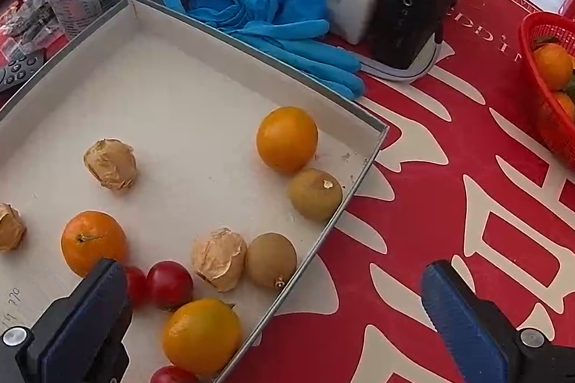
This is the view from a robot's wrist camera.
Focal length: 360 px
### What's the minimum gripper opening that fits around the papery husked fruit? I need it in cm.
About 2.7 cm

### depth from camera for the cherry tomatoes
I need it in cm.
About 15.2 cm

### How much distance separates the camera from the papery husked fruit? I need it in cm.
About 16.2 cm

